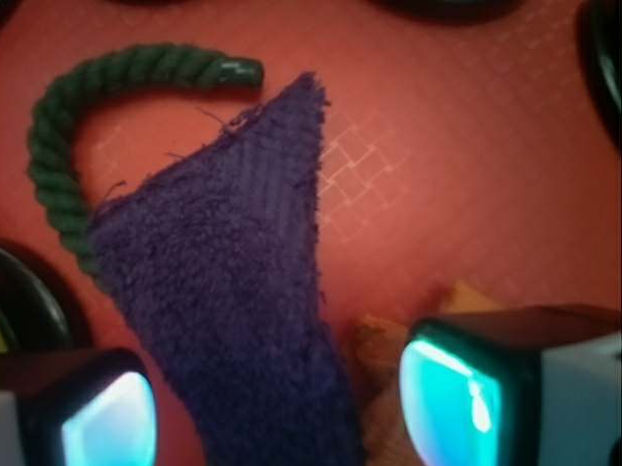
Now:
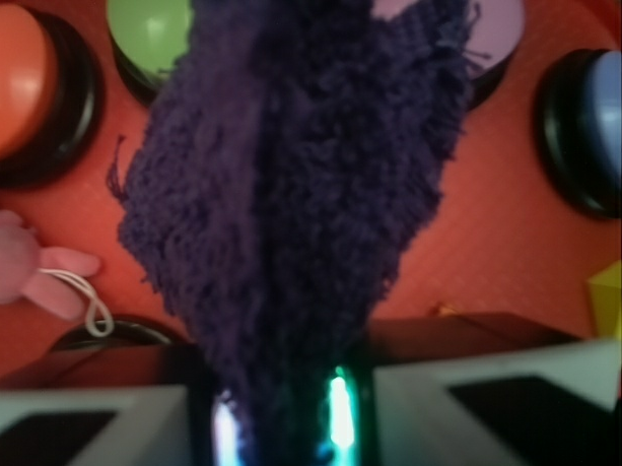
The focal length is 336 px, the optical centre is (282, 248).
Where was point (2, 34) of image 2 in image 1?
out of view
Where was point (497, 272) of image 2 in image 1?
[536, 242]
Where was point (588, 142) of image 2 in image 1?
out of view
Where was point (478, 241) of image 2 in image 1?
[512, 191]
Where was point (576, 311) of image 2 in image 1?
out of view
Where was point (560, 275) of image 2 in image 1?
[621, 260]
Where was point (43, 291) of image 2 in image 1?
out of view
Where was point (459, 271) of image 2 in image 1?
[480, 232]
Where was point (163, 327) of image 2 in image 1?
[37, 261]
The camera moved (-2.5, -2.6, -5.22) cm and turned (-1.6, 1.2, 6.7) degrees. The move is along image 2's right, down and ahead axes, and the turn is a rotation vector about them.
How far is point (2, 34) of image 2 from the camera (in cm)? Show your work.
In image 1: out of view, so can't triangulate
Estimated depth ~ 11.8 cm
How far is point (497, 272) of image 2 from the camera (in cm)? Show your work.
In image 1: (536, 242)
Lens distortion: too large to triangulate
Estimated depth ~ 15.7 cm
